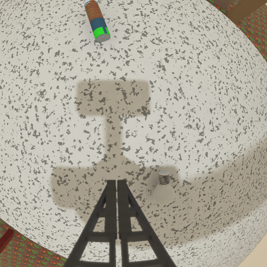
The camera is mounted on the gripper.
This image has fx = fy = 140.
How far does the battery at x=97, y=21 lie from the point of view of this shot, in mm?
Somewhere near 125 millimeters.

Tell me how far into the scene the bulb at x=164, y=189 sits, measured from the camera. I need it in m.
Somewhere near 0.151 meters.

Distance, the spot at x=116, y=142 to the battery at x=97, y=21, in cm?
About 14.5 centimeters apart.

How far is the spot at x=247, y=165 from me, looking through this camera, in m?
The depth is 0.197 meters.

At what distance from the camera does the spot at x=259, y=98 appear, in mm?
I'd estimate 190 millimeters.

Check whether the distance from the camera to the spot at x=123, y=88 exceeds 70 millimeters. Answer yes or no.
Yes

